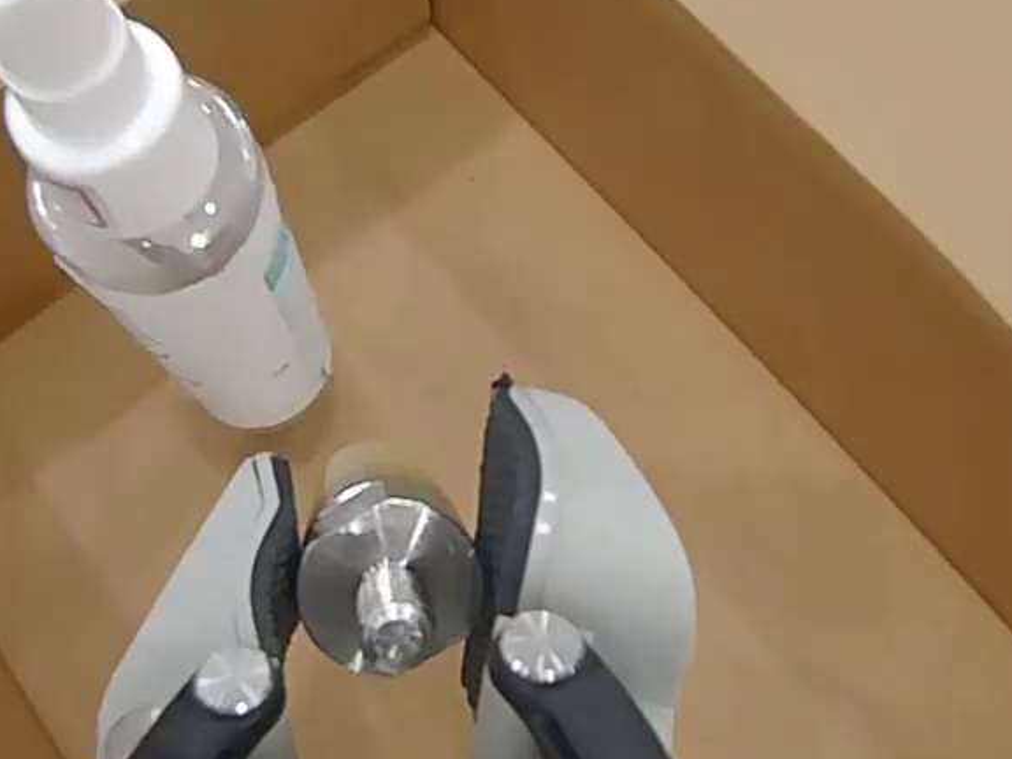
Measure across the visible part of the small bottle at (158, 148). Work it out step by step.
Actual span ≈ 3.7 cm
Endpoints: (53, 251), (218, 91)
Apparent span = √((218 − 53)² + (251 − 91)²) = 230 px
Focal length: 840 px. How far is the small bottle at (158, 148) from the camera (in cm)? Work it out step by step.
Distance from the camera = focal length × actual span / apparent span = 840 × 3.7 / 230 = 13.5 cm
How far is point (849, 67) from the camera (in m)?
0.174
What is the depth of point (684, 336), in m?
0.224
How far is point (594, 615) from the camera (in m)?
0.100
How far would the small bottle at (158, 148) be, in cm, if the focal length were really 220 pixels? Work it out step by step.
Distance from the camera = focal length × actual span / apparent span = 220 × 3.7 / 230 = 3.5 cm
